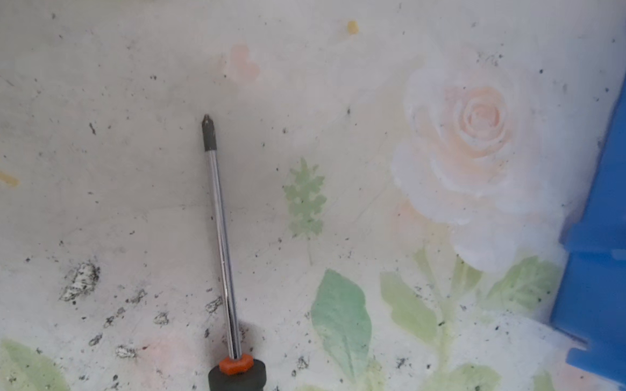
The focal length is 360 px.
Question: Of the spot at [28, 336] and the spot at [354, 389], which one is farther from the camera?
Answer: The more distant is the spot at [354, 389].

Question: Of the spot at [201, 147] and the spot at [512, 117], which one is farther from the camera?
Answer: The more distant is the spot at [512, 117].

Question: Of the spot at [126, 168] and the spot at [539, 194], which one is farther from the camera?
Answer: The more distant is the spot at [539, 194].

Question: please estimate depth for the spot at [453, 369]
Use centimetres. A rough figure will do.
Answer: Depth: 20cm.

